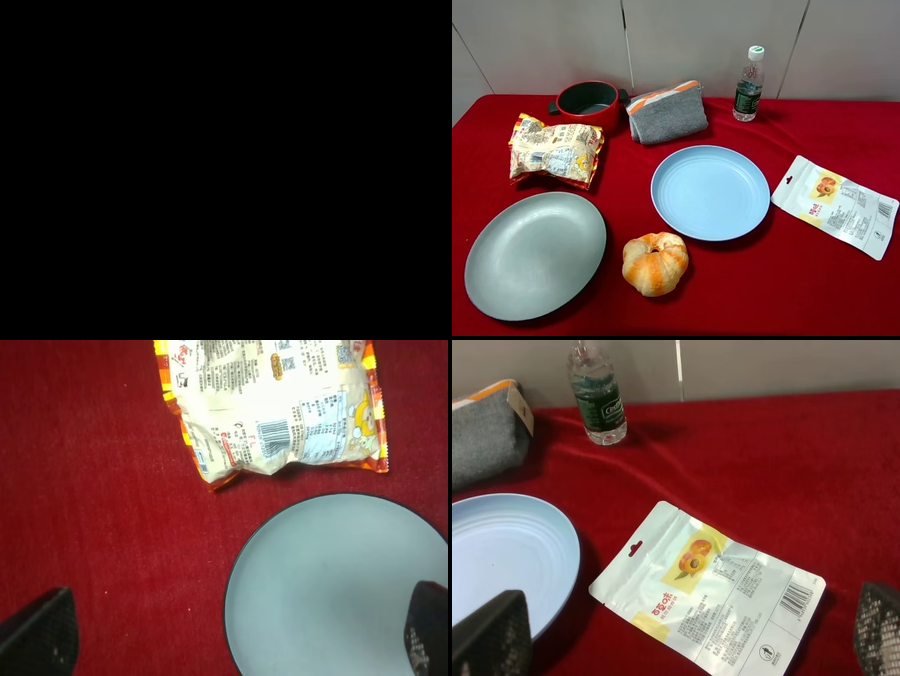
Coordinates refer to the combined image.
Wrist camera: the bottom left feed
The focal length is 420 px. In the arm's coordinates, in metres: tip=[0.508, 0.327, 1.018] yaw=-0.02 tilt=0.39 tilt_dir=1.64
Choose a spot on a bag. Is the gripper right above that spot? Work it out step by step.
Bag: pixel (281, 403)
Going straight down, the gripper lands at: (241, 537)
Error right in the image ~ 0.034 m
Error up in the image ~ 0.116 m
Image right, in the arm's axes = (cos(yaw), sin(yaw)) = (cos(-0.02), sin(-0.02)) = (1.000, -0.020)
Image up, in the arm's axes = (-sin(yaw), cos(yaw)) = (0.020, 1.000)
Move = error right * image right + error up * image up = 0.034 * (1.000, -0.020) + 0.116 * (0.020, 1.000) = (0.036, 0.115) m
Goal = tip + move = (0.508, 0.327) + (0.036, 0.115) = (0.544, 0.442) m
Length of the move = sqrt(0.036**2 + 0.115**2) = 0.121 m
Lined up (within 0.02 m)? 0.121 >= 0.02, so no
